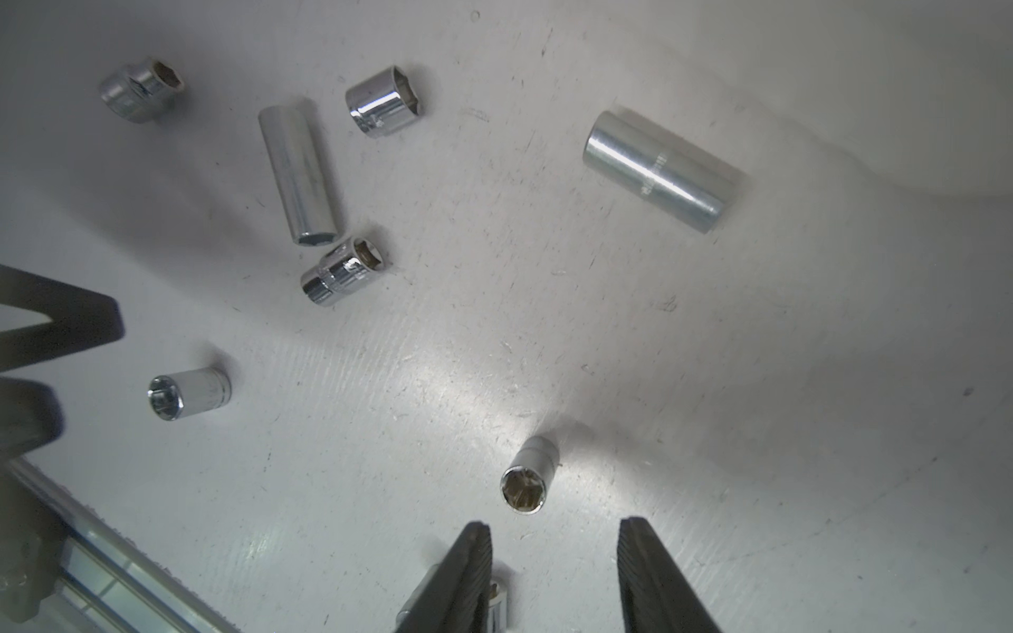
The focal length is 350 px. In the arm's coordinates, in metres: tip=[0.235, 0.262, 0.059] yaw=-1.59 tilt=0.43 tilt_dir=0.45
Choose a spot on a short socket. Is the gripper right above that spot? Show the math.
Short socket: at (524, 480)
Where the gripper would land: (554, 473)
Offset right in the image ≈ -0.010 m
Offset up in the image ≈ -0.001 m
Image right, in the arm's axes = (cos(yaw), sin(yaw)) = (cos(-1.59), sin(-1.59)) = (-0.019, -1.000)
Image up, in the arm's axes = (-sin(yaw), cos(yaw)) = (1.000, -0.019)
Move = offset right × image right + offset up × image up = -0.010 × (-0.019, -1.000) + (-0.001) × (1.000, -0.019) = (-0.001, 0.010) m
Target = tip + move = (0.235, 0.262) + (-0.001, 0.010) = (0.234, 0.272) m
Length of the move = √((-0.001)² + 0.010²) = 0.010 m
Lined up (within 0.02 m)? 0.010 < 0.02, so yes
